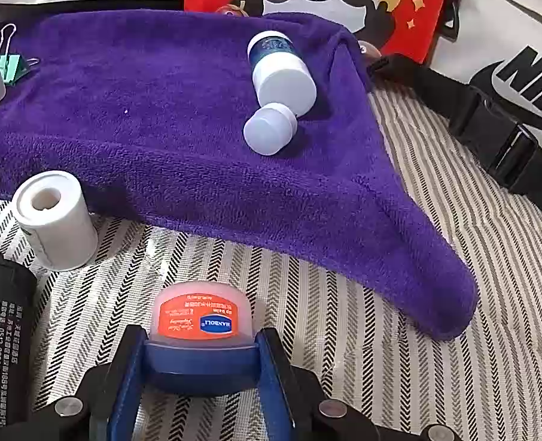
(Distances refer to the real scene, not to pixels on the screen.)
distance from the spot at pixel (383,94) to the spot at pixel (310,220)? That's roughly 8.0 in.
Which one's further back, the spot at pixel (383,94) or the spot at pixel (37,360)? The spot at pixel (383,94), it's more distant.
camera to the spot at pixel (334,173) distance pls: Roughly 7.3 in.
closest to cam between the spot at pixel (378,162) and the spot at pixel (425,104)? That's the spot at pixel (378,162).
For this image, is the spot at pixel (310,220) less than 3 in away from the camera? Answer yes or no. No.
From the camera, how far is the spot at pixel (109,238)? Maybe 5.7 in.
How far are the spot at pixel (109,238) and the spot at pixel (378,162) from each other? 4.6 in
